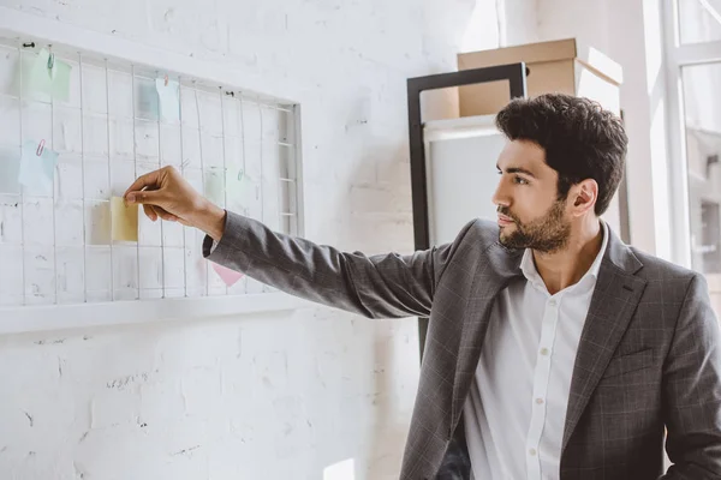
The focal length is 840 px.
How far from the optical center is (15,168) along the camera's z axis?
1175 mm

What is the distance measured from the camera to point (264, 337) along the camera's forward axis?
1658 mm

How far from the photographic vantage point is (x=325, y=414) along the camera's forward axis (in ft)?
6.08

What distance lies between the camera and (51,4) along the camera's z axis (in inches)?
48.9

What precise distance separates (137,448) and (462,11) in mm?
1683

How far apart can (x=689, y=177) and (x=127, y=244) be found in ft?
7.86

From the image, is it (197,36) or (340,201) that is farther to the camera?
(340,201)

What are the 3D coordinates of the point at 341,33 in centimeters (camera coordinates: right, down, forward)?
(-4, -48, 195)

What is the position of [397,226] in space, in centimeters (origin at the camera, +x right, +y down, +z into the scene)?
(9, -4, 216)

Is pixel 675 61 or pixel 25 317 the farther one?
pixel 675 61

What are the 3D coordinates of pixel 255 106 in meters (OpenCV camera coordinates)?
(-0.21, -0.26, 1.63)

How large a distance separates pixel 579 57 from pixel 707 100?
45.8 inches

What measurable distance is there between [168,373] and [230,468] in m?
0.25

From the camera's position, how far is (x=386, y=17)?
83.7 inches

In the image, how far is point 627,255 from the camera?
153cm

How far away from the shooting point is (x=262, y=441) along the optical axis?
64.7 inches

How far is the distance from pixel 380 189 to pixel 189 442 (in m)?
0.86

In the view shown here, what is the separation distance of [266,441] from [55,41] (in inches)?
33.9

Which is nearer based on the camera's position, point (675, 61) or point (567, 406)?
point (567, 406)

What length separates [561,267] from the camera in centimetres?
155

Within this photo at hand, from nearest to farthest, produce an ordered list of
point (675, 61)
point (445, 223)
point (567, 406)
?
1. point (567, 406)
2. point (445, 223)
3. point (675, 61)

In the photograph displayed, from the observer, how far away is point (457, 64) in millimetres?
2406

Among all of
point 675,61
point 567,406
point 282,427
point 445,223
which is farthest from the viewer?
point 675,61
